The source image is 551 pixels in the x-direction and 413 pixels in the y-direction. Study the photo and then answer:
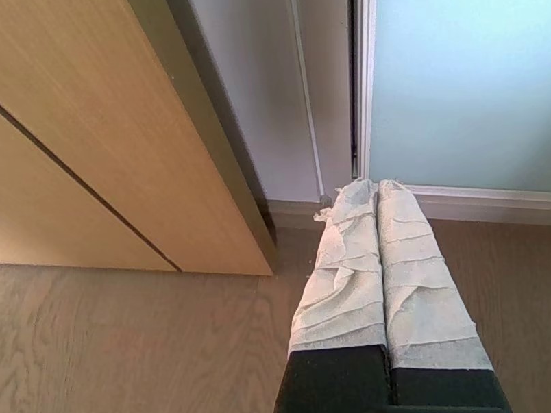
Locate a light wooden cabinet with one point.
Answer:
[26, 121]

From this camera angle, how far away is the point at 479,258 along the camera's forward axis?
0.680 meters

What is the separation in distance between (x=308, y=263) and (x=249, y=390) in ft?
0.690

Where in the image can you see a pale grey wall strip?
(258, 80)

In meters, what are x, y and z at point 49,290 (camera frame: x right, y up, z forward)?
(-0.358, -0.134, 0.754)

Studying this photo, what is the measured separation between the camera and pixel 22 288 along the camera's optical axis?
76.2cm

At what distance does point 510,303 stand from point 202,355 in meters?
0.474

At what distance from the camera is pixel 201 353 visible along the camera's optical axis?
0.675 m

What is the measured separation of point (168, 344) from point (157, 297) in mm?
78

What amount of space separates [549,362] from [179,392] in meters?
0.538

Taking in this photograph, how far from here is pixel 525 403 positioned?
22.83 inches

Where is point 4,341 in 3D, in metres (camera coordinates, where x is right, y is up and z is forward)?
(-0.408, -0.206, 0.722)

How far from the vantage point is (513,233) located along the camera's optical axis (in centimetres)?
69.1

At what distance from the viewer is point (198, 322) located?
2.286 feet

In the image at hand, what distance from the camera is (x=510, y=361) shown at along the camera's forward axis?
606mm

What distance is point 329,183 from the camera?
681 mm
